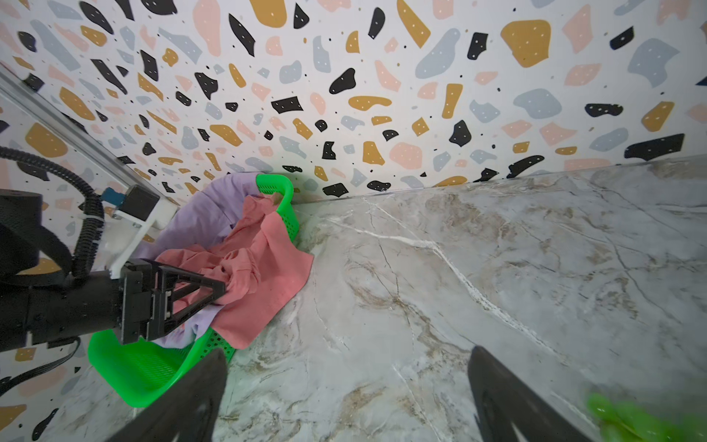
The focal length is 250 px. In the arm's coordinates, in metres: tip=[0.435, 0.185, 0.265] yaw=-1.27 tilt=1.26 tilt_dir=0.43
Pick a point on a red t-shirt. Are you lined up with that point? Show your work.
Red t-shirt: at (264, 290)
Where the gripper would land if lowered vertically: (433, 432)
Error right in the picture ≈ -0.201 m
Error up in the picture ≈ 0.158 m
Picture right, in the arm's axes = (cos(yaw), sin(yaw)) = (cos(-1.27), sin(-1.27)) = (0.296, -0.955)
Picture up, in the arm's axes = (-sin(yaw), cos(yaw)) = (0.955, 0.296)
Move = error right × picture right + error up × picture up = -0.201 × (0.296, -0.955) + 0.158 × (0.955, 0.296) = (0.091, 0.239) m
Goal = tip + move = (0.435, 0.185) + (0.091, 0.239) = (0.526, 0.424) m
Distance to move = √(0.091² + 0.239²) = 0.256 m
Lined up (within 0.02 m)? 0.256 ≥ 0.02, so no
